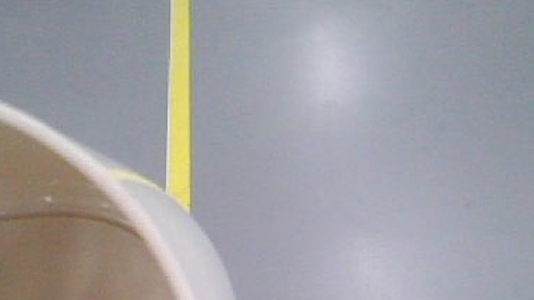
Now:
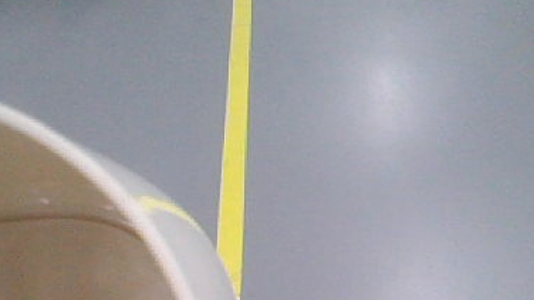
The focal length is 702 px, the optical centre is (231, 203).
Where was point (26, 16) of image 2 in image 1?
out of view
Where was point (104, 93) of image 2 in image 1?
[56, 50]
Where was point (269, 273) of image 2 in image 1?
[215, 188]
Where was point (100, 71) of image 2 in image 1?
[51, 32]
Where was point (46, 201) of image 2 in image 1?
moved
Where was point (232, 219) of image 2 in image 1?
[180, 147]
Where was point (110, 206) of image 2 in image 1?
moved
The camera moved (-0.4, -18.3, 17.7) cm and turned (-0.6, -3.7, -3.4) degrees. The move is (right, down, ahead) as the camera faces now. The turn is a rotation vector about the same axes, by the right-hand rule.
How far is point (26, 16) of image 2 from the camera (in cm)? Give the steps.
In image 1: out of view, so can't triangulate
Estimated depth ~ 202.6 cm
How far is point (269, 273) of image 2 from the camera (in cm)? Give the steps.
In image 1: (215, 188)
Lens distortion: small
With the camera's turn undone = (215, 188) rotated by (0.6, 3.7, 3.4) degrees = (261, 181)
Disparity in y = 181 - 273 = -92 px
Pixels from centre = 181 - 203 = -22 px
Depth = (focal length * move down - pixels from centre * move ahead) / disparity = (702 * (-18.3) - (-22) * 17.7) / (-92) = (-12846.6 - (-389.4)) / (-92) = -12457.2 / (-92) = 135.4 cm
